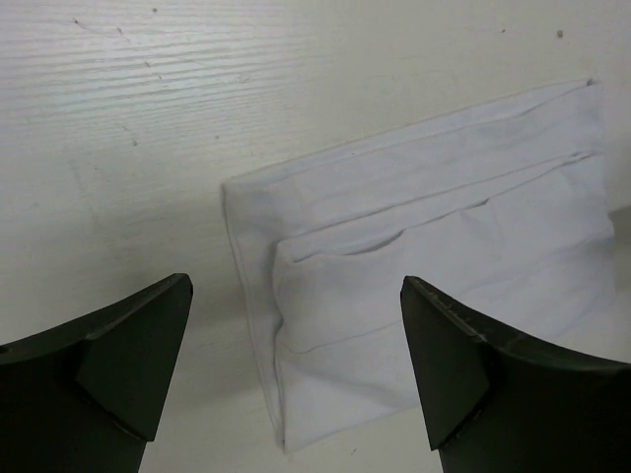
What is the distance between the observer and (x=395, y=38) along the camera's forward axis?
0.785 ft

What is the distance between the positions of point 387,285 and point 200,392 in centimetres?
14.4

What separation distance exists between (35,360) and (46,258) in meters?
0.156

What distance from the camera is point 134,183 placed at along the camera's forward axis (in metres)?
0.205

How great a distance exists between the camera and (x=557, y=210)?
1.047 ft

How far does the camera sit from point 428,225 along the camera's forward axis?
0.903ft

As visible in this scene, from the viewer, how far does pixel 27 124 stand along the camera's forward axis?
18.3 centimetres

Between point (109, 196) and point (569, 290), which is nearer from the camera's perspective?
point (109, 196)

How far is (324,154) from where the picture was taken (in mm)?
239

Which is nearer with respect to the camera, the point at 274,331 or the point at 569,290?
the point at 274,331

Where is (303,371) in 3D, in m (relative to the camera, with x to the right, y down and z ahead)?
(-0.003, 0.090, 0.266)

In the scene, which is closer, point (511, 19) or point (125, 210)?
point (125, 210)

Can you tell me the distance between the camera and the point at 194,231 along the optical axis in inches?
8.70

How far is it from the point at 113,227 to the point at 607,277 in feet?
1.373

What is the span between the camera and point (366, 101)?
24.1 centimetres

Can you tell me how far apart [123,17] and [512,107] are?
10.17 inches

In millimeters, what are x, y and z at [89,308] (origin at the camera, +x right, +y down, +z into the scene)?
(-119, 37, 209)

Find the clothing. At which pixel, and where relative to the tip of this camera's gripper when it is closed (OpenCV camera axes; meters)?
(424, 227), offset (0.088, -0.026, 0.125)
